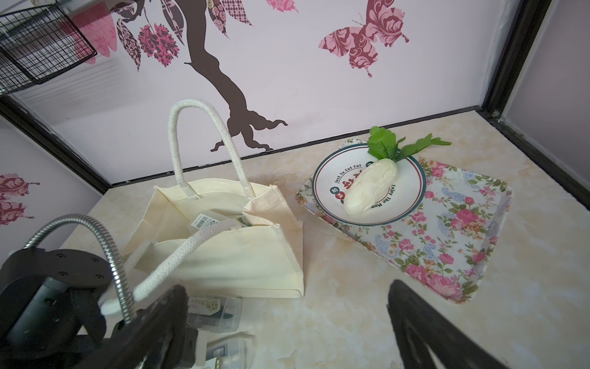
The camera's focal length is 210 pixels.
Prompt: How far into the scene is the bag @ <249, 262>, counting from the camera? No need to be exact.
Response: It's roughly 274 mm from the lens.

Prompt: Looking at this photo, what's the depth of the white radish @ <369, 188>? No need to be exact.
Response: 348 mm from the camera.

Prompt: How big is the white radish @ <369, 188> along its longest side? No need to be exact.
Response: Looks like 125 mm.

